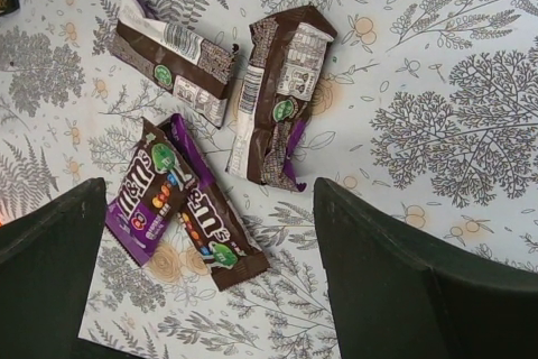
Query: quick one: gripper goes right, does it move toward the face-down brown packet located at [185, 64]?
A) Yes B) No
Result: B
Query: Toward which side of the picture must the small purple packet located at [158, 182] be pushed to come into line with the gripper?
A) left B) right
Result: B
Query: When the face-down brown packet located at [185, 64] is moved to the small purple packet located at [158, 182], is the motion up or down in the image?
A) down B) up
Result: A
